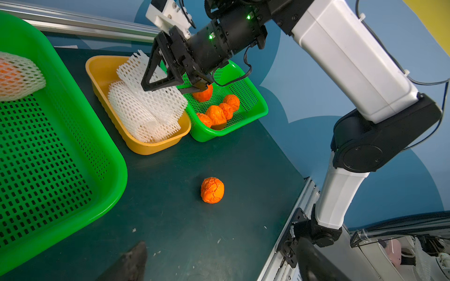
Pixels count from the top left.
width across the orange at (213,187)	57 millimetres.
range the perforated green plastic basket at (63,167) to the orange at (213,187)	286 millimetres.
